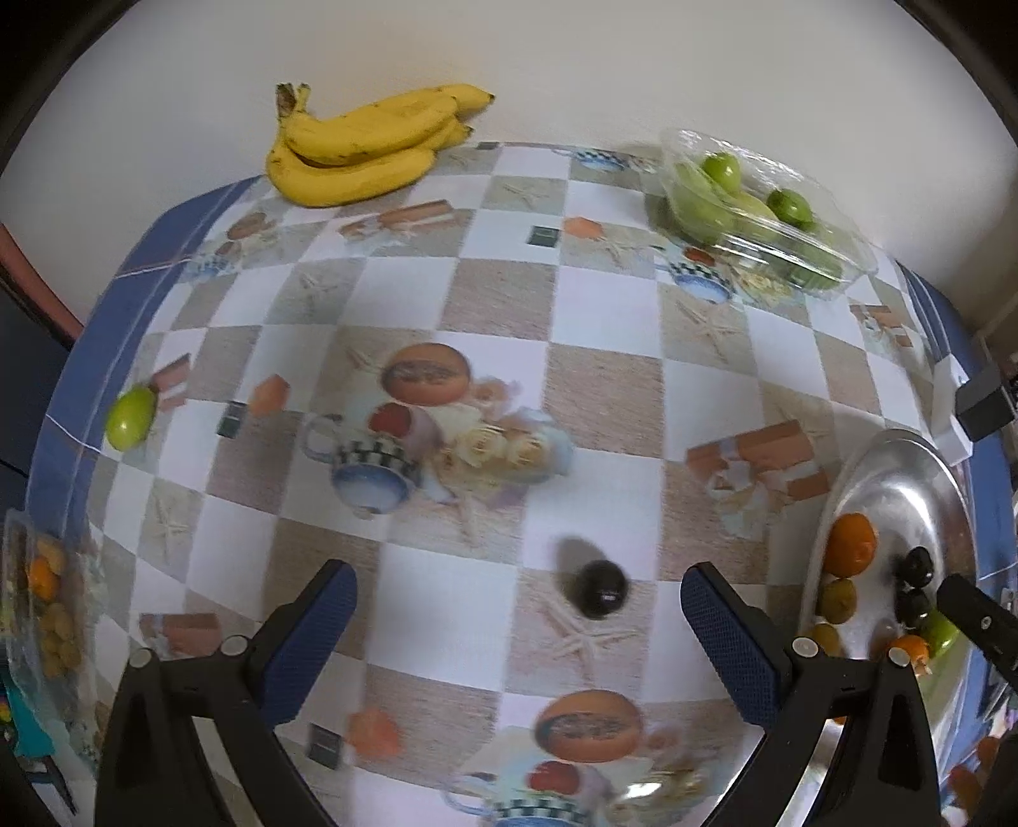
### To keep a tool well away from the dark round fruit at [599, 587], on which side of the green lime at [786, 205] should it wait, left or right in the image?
Right

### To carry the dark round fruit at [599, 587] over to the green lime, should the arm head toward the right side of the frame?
Yes

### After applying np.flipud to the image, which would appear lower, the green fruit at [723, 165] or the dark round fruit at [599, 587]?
The green fruit

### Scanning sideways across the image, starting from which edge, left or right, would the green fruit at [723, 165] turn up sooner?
Right

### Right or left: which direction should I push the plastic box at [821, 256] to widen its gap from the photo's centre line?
Right

